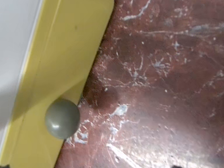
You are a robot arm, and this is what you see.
I'm about to grab the grey knob located at (62,117). How wide is it? I need it in m. Digits only.

0.027

I'd like the distance from the camera to the grey knob located at (62,117). I need it in m. Digits only.

0.148

Estimate how far from the lens the yellow bottom drawer located at (70,43) is. I need it in m. Digits only.

0.145

